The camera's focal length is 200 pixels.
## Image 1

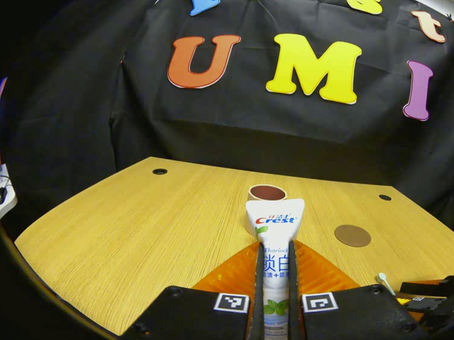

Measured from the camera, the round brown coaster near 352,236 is thirty-two centimetres away.
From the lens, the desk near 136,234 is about thirty-three centimetres away.
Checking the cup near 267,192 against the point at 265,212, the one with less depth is the point at 265,212.
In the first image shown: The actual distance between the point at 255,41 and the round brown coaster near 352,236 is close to seventy-nine centimetres.
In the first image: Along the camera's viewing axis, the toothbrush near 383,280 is eighteen centimetres out.
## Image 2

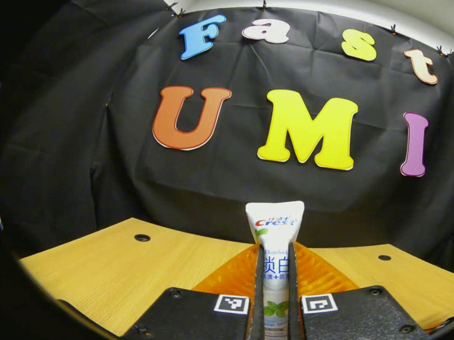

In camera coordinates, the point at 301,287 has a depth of seven centimetres.
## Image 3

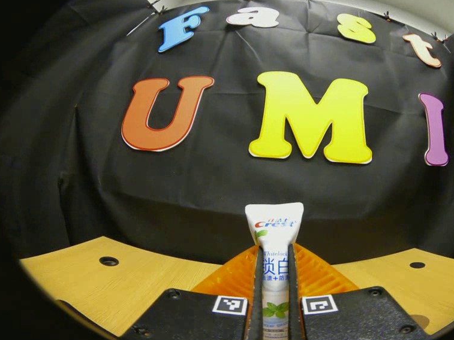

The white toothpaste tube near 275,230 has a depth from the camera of thirteen centimetres.
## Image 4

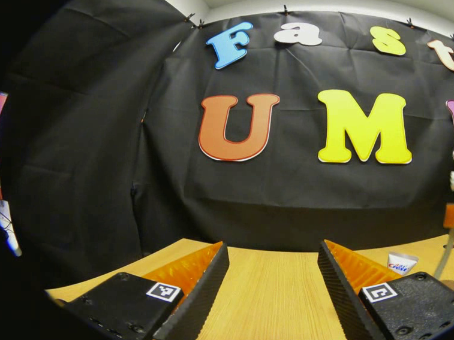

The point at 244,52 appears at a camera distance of seventy centimetres.
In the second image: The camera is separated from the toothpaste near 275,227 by fourteen centimetres.
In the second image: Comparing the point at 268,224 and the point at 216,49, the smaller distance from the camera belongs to the point at 268,224.
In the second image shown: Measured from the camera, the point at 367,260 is forty-one centimetres away.
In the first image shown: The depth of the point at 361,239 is thirty centimetres.
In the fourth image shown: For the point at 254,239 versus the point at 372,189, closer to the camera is the point at 372,189.
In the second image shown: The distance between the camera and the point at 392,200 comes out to fifty-four centimetres.
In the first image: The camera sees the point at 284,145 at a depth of sixty-eight centimetres.
